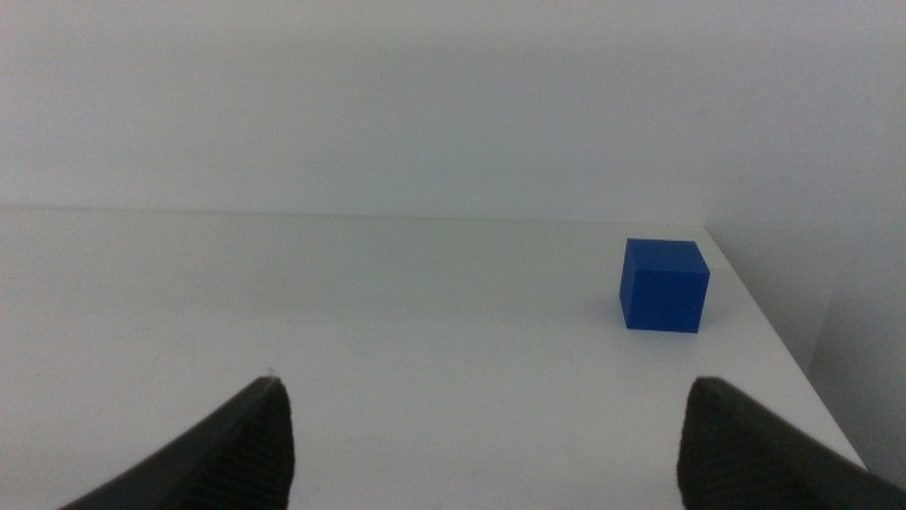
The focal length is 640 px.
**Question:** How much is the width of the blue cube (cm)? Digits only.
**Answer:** 6

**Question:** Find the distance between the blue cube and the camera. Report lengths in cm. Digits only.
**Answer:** 45

